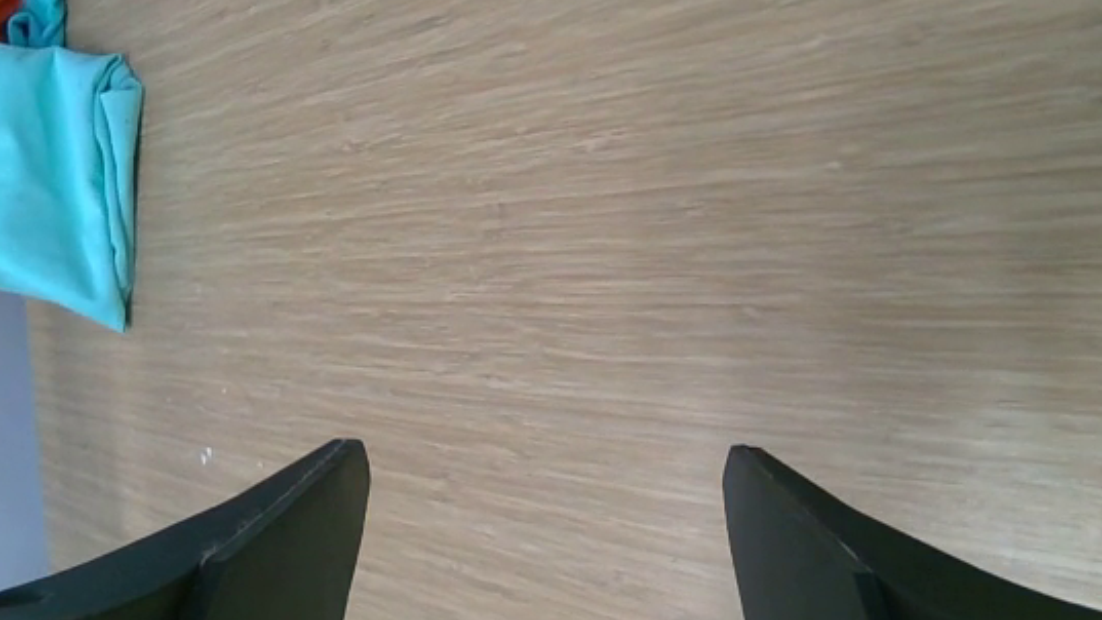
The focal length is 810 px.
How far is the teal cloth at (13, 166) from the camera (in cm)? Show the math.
True span ≈ 17.8 cm
Opposite edges: (7, 290), (20, 48)
Span in pixels = √((20 - 7)² + (290 - 48)²) = 242 px
Distance from the camera = focal length × true span / span in pixels = 810 × 17.8 / 242 = 59.6 cm
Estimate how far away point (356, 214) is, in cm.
42.9
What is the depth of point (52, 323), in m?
0.71
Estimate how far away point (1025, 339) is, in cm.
23.7
